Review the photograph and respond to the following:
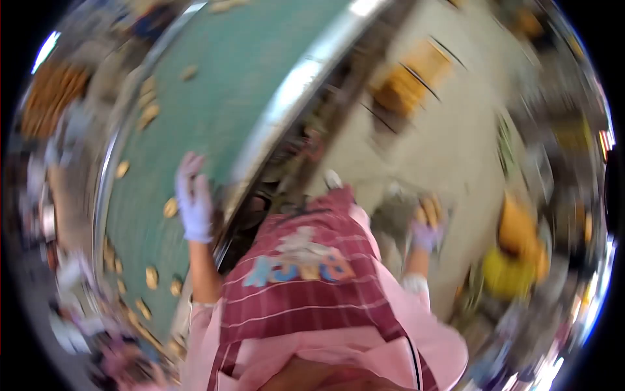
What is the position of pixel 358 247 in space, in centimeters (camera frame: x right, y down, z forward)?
(6.5, 7.4, 27.8)

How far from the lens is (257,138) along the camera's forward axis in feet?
1.390

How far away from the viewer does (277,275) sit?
0.235 metres

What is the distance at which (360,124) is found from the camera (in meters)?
1.383

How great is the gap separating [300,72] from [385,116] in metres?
1.089

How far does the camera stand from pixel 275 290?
0.213 m

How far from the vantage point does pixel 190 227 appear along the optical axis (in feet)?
1.019

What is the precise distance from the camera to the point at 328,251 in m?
0.274

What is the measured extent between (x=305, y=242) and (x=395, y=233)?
0.784 metres

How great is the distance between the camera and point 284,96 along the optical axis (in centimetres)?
39.8

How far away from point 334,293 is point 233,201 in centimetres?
29.8

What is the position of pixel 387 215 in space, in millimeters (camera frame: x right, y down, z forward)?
(431, 117, 1114)

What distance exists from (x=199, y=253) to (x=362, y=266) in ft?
0.929

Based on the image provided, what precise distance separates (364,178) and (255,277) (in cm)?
126.6

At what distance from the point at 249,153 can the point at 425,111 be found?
1.558 m

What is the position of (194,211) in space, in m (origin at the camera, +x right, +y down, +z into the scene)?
(-0.205, 0.027, 0.304)

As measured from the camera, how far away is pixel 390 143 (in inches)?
54.13

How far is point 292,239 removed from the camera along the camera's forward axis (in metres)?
0.341
